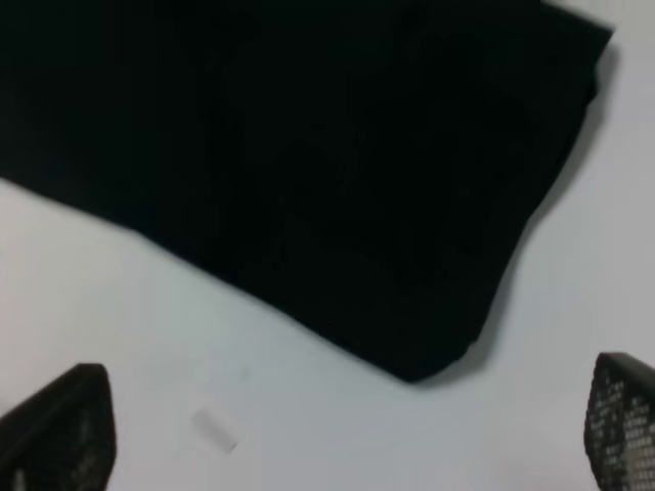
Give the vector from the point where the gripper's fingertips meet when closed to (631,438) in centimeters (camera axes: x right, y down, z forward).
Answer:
(5.1, 0.4, -0.8)

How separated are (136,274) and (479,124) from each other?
0.219 m

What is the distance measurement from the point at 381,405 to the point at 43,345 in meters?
0.208

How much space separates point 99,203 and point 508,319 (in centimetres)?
25.2

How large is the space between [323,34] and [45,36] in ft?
0.547

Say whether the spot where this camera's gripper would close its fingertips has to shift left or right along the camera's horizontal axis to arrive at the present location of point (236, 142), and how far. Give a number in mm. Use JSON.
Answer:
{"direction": "left", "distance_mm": 55}

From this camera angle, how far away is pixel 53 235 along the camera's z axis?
1.257 ft

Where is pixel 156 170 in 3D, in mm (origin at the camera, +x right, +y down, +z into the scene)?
(-101, -44, 364)

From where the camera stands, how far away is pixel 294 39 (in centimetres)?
35.0

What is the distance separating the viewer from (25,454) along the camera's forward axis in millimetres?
95

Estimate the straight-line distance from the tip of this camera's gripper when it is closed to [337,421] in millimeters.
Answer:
261

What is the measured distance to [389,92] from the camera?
0.352 m

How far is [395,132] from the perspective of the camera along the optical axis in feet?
1.140

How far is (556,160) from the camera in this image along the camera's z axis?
351 millimetres

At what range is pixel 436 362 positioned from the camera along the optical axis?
14.17 inches

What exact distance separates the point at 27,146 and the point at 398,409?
27.1 cm

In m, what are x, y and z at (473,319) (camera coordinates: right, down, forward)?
(0.081, 0.041, 0.353)

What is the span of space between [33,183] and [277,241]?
15.6cm

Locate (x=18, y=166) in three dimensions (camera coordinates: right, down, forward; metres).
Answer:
(-0.187, -0.048, 0.380)

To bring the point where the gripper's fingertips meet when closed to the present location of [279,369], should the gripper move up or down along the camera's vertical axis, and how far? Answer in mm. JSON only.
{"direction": "down", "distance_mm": 44}

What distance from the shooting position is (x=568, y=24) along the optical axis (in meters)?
0.344

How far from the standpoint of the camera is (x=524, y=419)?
36.5cm
